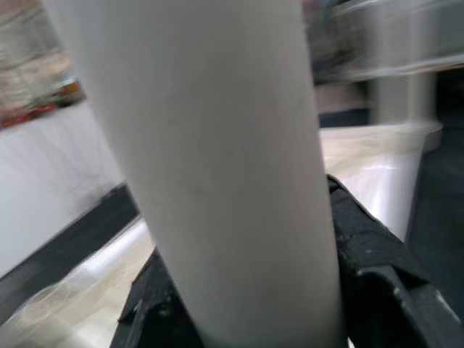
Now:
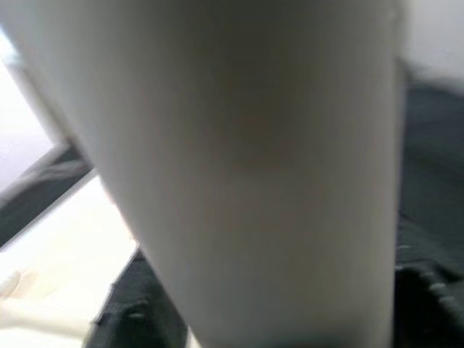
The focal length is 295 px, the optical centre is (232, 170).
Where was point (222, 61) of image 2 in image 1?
out of view
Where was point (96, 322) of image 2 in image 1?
on the gripper
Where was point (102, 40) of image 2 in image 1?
out of view
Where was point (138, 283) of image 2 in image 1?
on the gripper
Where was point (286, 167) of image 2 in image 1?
out of view
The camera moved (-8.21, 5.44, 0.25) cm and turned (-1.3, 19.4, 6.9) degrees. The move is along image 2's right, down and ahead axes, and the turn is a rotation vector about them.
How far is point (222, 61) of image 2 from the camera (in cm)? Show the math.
In image 1: out of view, so can't triangulate
Depth by eye ≈ 4.2 cm
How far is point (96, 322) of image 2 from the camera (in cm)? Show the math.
In image 1: it moves with the camera, so can't triangulate
Depth by eye ≈ 6.0 cm
